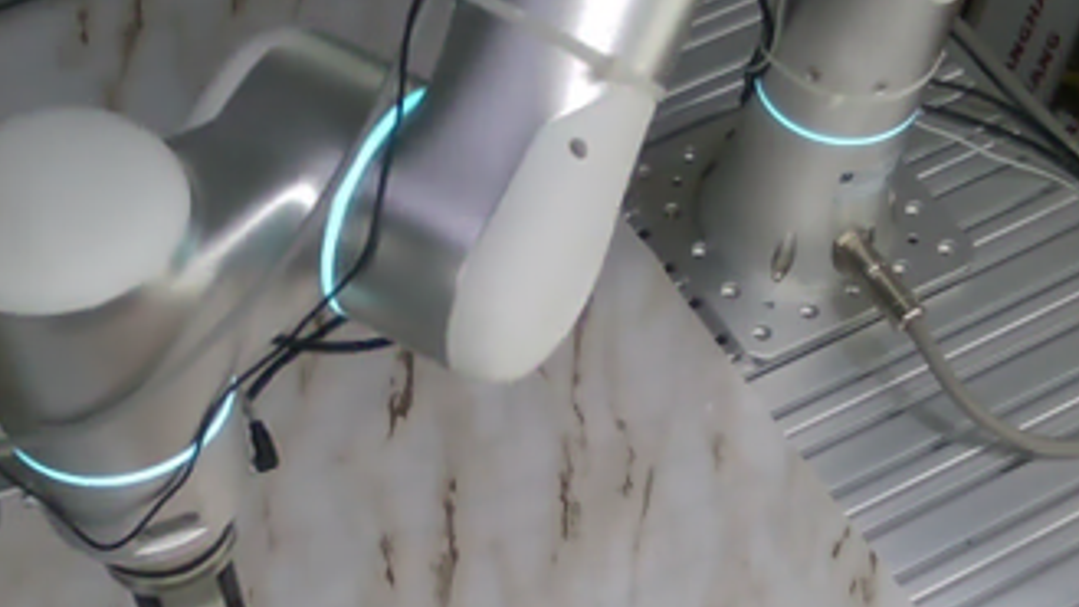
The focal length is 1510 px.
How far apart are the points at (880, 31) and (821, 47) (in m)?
0.043
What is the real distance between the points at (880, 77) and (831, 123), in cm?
5.2
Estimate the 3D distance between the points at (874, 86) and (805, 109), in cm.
5.3
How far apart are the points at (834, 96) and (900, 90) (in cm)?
4.6
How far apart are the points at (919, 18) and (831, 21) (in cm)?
5.7
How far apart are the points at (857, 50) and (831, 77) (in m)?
0.030
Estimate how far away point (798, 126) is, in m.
1.094
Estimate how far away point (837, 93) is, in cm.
105.2
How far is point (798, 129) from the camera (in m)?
1.095
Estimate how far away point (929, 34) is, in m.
1.015
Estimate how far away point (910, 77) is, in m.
1.047
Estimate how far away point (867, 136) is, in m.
1.089
